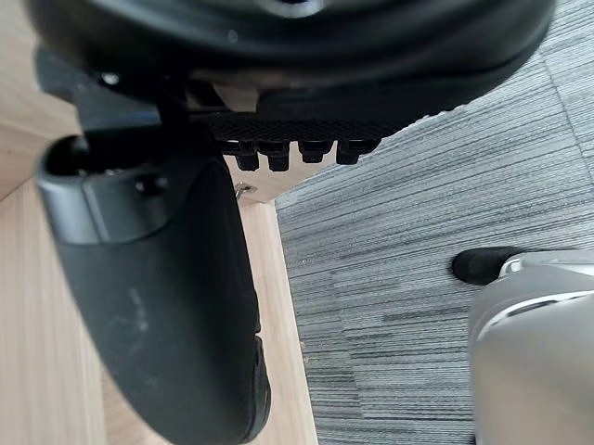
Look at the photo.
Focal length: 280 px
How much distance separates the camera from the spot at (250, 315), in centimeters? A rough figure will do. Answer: 7 centimetres.
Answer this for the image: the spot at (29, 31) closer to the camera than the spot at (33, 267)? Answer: Yes.
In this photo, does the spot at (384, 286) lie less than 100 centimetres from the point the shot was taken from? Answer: Yes.
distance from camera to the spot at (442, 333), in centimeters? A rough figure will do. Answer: 54 centimetres.
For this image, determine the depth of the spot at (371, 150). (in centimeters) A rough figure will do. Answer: 11 centimetres.
